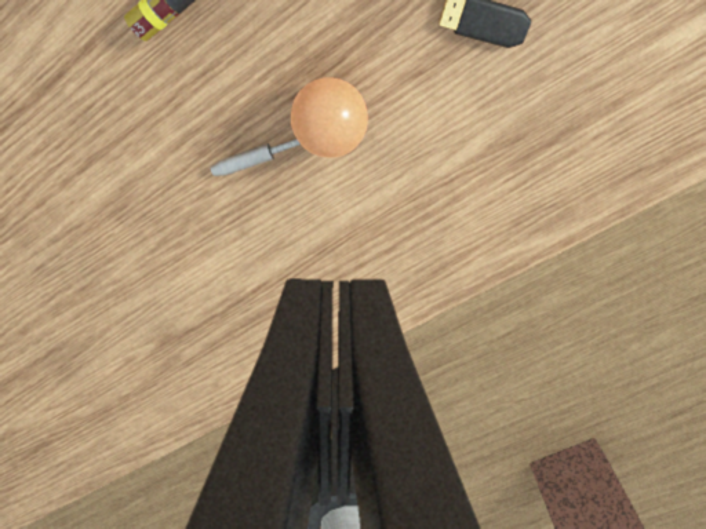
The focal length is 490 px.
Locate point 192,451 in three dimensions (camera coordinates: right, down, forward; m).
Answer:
(-0.466, 0.542, 1.409)

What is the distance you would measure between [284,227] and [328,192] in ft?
0.124

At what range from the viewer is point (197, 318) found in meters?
0.348

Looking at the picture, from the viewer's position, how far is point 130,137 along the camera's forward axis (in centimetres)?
27.3

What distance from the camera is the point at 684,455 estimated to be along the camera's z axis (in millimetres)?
1539

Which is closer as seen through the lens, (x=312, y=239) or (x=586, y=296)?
(x=312, y=239)

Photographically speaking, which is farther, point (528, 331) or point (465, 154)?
point (528, 331)

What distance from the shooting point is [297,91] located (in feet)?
0.864

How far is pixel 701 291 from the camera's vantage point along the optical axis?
116.3cm

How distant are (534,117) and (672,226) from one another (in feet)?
3.204

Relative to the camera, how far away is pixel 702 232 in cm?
106.8

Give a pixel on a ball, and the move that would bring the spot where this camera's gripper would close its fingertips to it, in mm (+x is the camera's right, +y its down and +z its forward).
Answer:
(328, 117), offset (-8, -83, 133)

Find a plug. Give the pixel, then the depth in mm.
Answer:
(250, 159), 274 mm

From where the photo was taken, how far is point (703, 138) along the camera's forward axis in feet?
0.951

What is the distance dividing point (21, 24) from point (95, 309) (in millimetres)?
181

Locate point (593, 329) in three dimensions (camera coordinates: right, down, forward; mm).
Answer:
(603, 164, 1216)

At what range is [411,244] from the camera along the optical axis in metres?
0.322

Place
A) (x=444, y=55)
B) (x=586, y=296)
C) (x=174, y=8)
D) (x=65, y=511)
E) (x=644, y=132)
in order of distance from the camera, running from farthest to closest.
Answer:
(x=65, y=511) → (x=586, y=296) → (x=644, y=132) → (x=444, y=55) → (x=174, y=8)

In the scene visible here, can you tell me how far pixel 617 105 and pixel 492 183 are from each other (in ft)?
0.260
